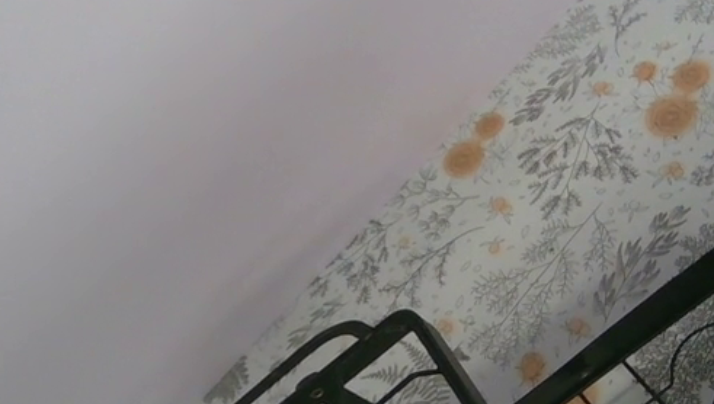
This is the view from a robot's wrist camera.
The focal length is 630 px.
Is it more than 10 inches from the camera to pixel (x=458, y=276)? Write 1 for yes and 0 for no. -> 1
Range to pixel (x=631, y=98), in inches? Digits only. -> 20.8
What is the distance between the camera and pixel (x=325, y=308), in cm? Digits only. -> 58.4
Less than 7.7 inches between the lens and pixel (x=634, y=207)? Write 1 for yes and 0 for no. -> 0
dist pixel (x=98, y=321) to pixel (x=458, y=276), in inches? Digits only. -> 11.5
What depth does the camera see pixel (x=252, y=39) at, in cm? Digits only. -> 44.9
